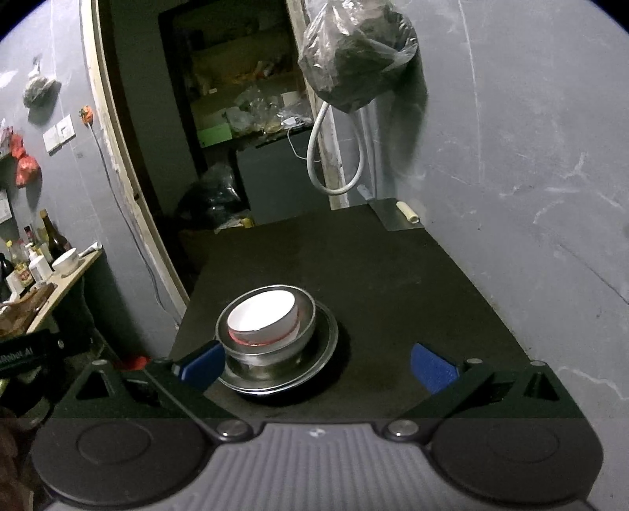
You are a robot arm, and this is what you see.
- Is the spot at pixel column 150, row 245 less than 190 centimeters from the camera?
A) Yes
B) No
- A
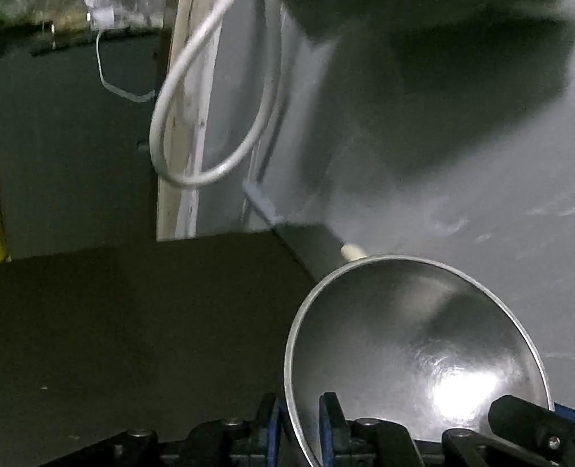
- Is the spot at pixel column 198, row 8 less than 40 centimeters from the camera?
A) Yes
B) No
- B
